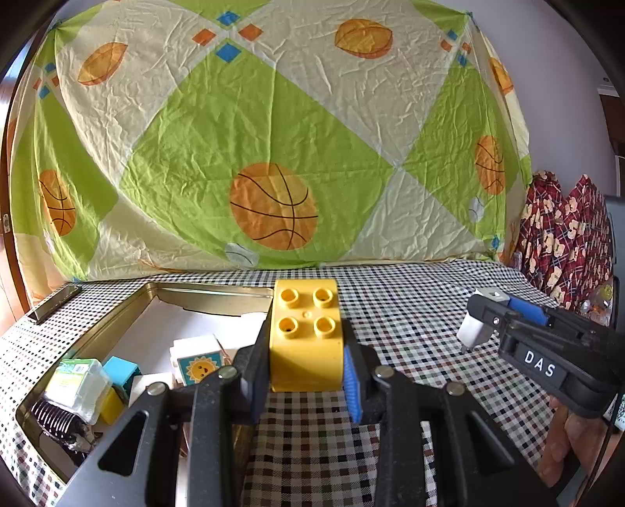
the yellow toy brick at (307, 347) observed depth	4 inches
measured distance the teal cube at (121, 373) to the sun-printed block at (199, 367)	3 inches
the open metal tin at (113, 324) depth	9 inches
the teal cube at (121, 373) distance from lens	6 inches
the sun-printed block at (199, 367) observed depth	6 inches
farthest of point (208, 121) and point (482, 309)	point (208, 121)
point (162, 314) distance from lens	11 inches
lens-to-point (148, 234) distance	16 inches
